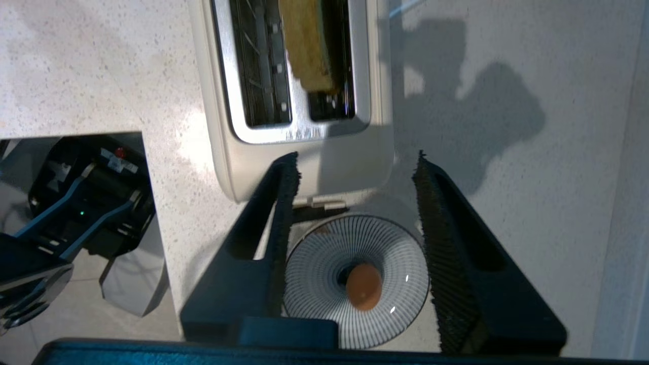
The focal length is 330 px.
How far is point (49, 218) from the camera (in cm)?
86.8
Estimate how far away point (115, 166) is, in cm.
94.2
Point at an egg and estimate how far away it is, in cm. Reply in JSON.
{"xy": [364, 287], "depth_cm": 36.6}
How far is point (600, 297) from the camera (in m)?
0.466
